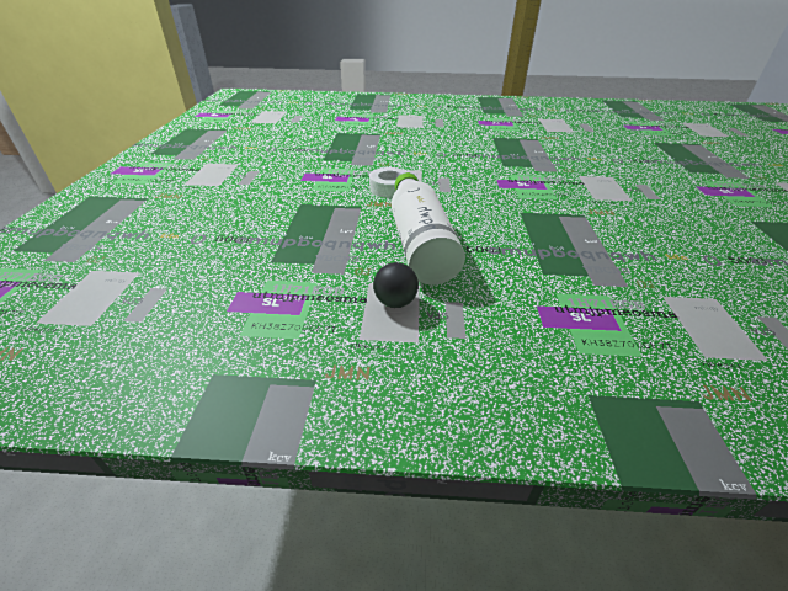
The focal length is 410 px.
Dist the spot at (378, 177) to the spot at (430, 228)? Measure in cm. 19.6
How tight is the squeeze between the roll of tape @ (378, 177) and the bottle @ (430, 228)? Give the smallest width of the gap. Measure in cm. 1.9
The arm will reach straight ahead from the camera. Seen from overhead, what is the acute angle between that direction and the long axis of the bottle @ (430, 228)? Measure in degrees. 9
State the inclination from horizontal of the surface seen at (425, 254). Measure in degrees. 90
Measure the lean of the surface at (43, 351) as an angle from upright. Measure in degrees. 90
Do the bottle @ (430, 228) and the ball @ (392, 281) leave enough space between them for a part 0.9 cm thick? no
